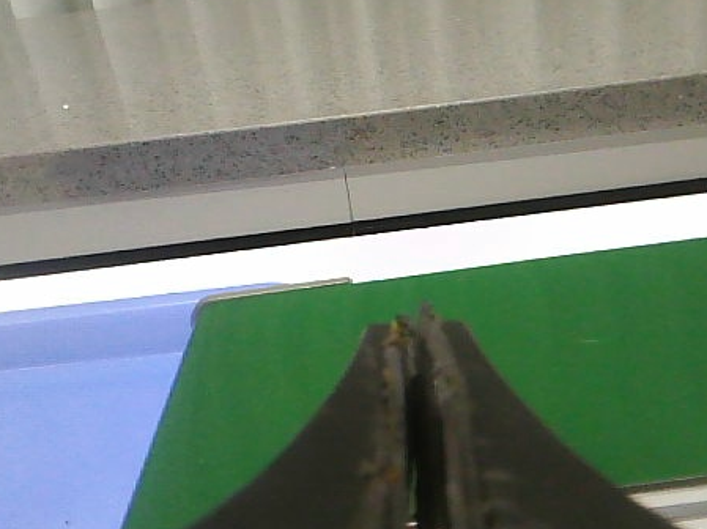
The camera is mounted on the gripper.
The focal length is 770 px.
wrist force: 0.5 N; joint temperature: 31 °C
Input: Is the distance from the camera to the blue tray at (16, 438) greater than the distance to the surface at (474, 258)? Format: JSON
Output: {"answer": false}
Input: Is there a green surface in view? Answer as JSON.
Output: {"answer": true}
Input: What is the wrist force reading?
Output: 0.5 N
Input: Estimate depth: the surface at (48, 321). Measure in m. Format: JSON
Output: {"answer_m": 0.459}
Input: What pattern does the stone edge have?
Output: The grey stone edge is covered in small dark speckles.
Input: Estimate, in the real 3D scene, the distance from the blue tray at (16, 438) to the surface at (85, 299). Measure in m. Format: JSON
Output: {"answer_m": 0.138}
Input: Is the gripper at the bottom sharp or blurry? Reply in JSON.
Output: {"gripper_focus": "blurry"}
